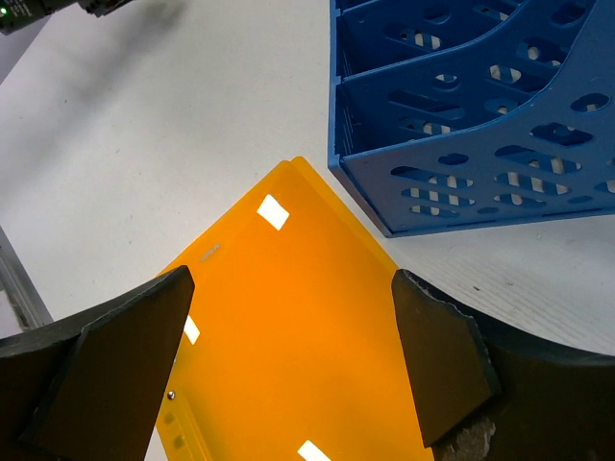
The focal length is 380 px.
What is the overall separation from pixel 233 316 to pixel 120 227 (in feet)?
0.68

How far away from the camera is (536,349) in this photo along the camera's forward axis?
0.239ft

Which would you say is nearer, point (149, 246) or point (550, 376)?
point (550, 376)

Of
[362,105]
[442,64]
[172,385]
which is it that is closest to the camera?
[442,64]

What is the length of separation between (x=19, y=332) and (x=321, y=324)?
405 mm

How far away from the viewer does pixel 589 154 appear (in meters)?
0.18

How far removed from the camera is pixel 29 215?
538 mm

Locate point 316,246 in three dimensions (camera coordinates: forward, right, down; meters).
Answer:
(0.326, 0.008, 0.009)

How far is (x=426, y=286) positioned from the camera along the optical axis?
122mm

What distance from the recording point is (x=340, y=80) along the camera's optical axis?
21.1 cm

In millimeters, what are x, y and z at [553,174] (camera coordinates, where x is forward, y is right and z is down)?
(203, 134, -34)

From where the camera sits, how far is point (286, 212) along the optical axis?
35.0cm

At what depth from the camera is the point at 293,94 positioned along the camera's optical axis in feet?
1.30

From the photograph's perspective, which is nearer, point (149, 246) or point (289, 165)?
point (289, 165)

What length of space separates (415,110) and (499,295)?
0.14 metres

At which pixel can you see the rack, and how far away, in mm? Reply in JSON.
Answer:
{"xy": [480, 115], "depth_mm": 237}

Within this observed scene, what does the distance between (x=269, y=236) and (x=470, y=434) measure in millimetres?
281

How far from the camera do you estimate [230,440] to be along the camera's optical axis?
0.985 feet
